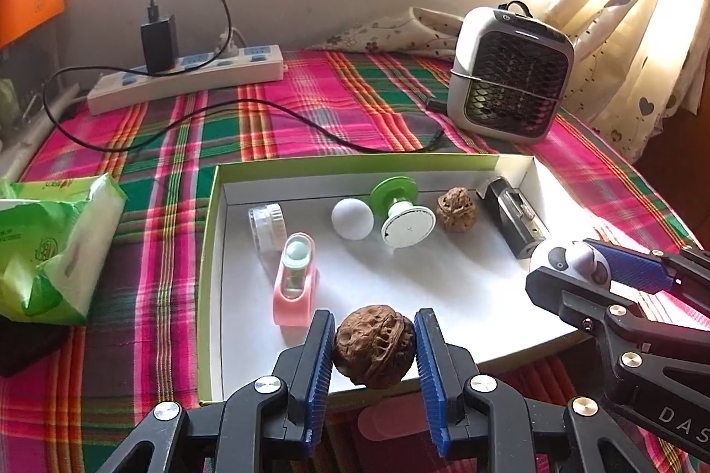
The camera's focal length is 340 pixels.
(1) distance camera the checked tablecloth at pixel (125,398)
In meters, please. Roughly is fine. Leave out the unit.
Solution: 0.12
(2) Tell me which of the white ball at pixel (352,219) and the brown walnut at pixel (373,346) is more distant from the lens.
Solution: white ball
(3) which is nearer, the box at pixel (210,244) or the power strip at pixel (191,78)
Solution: box
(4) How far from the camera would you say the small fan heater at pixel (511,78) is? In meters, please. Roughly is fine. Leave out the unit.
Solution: 0.28
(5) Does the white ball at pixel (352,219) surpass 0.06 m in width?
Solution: nope
